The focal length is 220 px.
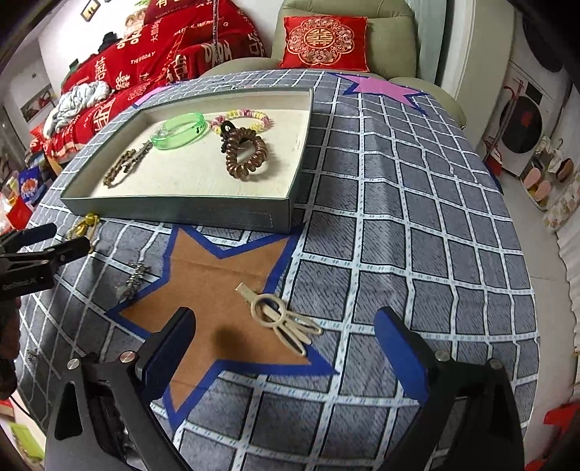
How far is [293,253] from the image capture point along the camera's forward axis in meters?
0.149

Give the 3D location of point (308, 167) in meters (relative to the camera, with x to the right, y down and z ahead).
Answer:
(0.023, -0.073, 0.195)

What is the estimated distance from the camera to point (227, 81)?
0.382 m

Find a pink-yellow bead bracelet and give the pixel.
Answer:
[241, 117]

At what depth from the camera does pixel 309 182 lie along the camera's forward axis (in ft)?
0.605

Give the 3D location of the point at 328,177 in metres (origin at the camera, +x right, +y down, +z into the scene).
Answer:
(0.039, -0.062, 0.187)

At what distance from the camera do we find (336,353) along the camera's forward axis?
114mm

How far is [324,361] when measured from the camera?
4.41 inches

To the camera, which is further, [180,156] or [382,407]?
[180,156]

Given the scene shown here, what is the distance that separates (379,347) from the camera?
0.112 meters

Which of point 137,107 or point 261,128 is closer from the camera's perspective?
point 261,128

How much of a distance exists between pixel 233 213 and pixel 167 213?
2.31 inches

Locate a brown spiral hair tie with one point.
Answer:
(246,154)

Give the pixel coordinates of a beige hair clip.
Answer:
[279, 315]

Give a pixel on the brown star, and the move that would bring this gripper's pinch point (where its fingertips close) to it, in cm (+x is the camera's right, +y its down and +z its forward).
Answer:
(217, 290), offset (-4.4, -0.9, 0.9)

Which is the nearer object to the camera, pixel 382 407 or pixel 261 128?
pixel 382 407

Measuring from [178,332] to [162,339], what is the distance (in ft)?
0.038

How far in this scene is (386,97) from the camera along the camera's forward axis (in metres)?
0.307

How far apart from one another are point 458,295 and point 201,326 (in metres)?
0.178

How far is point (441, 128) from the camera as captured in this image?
255 mm

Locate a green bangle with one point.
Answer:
[181, 130]

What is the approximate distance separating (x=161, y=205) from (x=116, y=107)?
146.1 cm

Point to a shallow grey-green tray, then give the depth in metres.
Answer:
(181, 213), 0.154 metres
